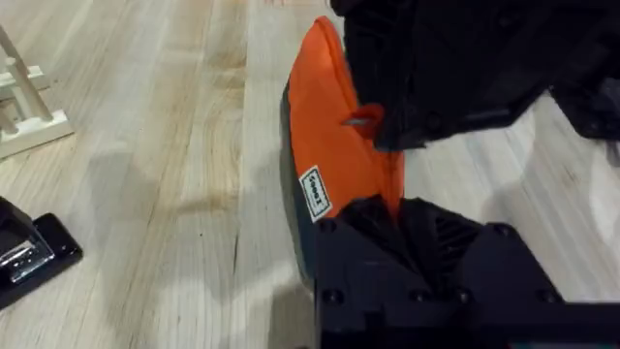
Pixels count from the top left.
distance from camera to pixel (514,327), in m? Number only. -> 0.104
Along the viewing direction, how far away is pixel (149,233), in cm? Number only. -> 26.1
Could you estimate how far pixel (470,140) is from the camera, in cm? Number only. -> 37.3
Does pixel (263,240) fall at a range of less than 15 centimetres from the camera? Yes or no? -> No.
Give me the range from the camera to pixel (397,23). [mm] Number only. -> 129
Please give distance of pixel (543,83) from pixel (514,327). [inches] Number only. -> 2.8
